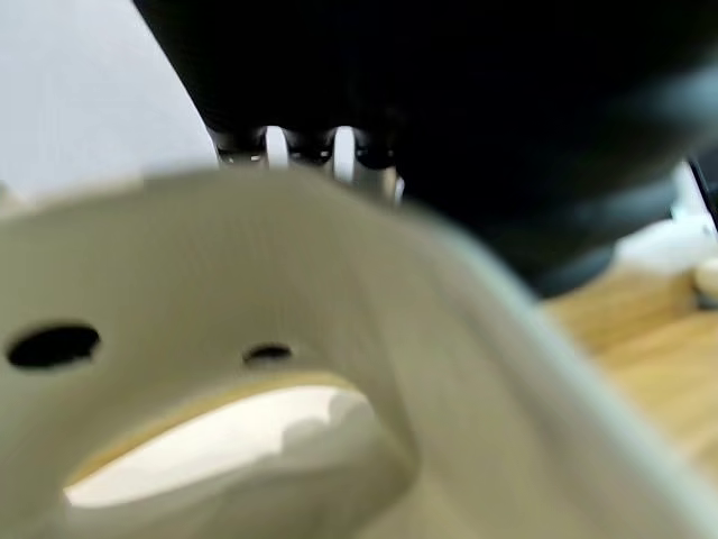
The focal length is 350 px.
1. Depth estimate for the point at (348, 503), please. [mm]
around 89 millimeters
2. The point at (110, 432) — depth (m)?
around 0.079 meters
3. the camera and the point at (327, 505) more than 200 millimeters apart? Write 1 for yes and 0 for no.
0
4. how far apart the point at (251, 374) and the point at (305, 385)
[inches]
around 0.9 inches
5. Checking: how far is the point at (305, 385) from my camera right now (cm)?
around 10.5 centimeters
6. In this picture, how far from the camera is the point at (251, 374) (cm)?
around 8.7 centimeters
